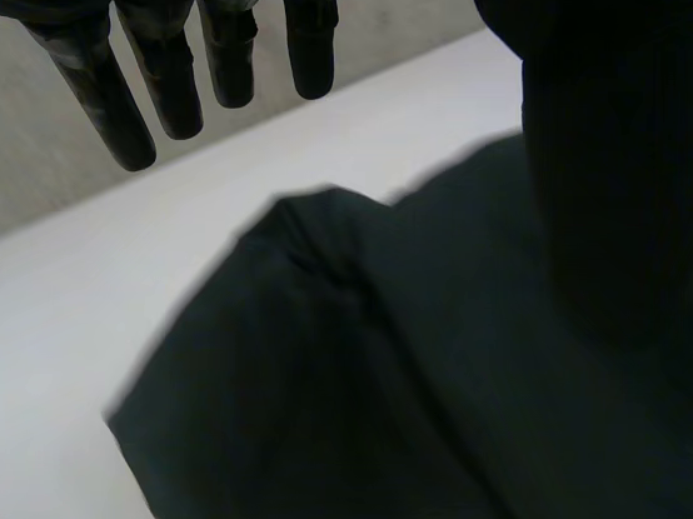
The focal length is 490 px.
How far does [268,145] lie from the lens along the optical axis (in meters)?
0.66

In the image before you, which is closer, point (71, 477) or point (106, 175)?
point (71, 477)

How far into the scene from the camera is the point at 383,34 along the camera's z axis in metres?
0.77

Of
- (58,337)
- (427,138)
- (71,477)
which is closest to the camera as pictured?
(71,477)

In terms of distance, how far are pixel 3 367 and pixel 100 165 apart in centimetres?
35.3

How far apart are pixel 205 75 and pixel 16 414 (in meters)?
0.50

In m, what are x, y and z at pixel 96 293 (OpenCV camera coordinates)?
(-0.243, 0.033, 0.466)

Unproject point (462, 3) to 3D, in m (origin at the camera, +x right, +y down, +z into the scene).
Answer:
(0.184, -0.409, 0.800)

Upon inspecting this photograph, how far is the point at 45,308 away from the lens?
0.47 metres

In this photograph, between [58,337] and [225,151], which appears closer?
[58,337]

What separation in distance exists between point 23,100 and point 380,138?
450 mm

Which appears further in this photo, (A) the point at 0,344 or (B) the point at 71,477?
(A) the point at 0,344

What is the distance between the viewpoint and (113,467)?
288mm

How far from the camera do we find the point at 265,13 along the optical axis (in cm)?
68.3

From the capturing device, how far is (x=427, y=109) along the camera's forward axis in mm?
636

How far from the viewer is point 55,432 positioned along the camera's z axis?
1.058ft

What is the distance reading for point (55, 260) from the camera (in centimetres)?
54.8

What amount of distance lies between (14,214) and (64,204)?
0.06 meters

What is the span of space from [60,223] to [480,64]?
622mm

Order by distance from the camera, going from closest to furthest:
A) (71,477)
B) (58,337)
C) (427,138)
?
(71,477) < (58,337) < (427,138)

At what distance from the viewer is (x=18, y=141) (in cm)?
61.6

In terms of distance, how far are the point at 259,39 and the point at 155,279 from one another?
405mm

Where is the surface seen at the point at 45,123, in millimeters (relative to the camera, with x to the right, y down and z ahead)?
(-390, -177, 622)
